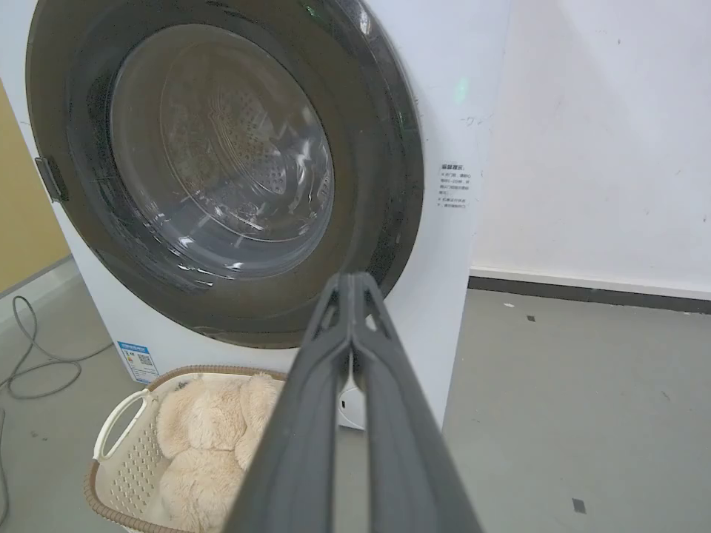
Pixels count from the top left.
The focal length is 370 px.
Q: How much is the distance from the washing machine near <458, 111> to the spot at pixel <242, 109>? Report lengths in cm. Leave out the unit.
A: 24.8
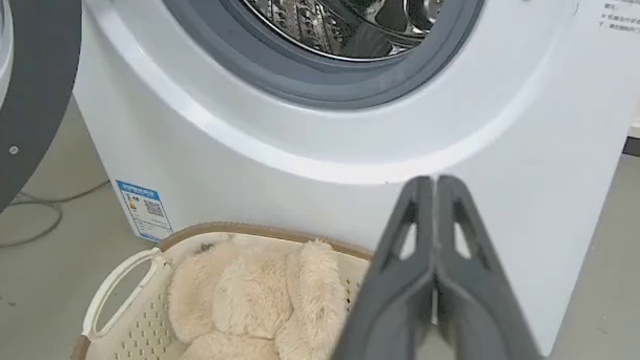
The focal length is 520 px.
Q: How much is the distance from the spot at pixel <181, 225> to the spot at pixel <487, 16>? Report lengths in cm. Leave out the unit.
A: 50.6
